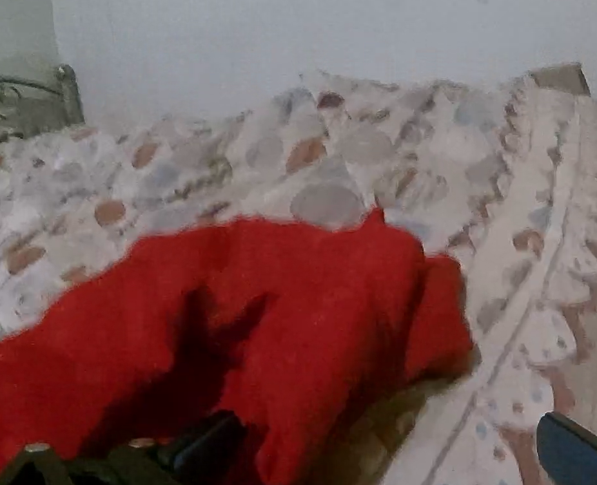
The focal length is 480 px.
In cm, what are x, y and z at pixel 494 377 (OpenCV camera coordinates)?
(8.8, 6.1, 20.1)

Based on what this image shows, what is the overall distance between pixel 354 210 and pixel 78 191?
52.8cm

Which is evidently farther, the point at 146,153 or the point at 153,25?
the point at 153,25

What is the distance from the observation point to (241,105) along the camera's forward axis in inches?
66.81

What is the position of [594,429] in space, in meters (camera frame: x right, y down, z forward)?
(0.114, 0.072, 0.152)

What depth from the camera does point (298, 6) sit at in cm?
147.4

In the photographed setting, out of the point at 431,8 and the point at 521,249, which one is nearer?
the point at 521,249

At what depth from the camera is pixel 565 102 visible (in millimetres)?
602

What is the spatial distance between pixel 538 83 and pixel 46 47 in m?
1.973

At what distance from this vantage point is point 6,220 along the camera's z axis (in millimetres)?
728

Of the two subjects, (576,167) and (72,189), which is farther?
(72,189)

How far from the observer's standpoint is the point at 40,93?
1.822 metres

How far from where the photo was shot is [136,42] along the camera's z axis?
176.4 cm

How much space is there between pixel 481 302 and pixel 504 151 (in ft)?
0.991

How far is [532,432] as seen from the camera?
6.36 inches

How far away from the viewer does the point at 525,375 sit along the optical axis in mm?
196

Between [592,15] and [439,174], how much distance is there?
109.4 cm

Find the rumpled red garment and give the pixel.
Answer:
[192, 347]
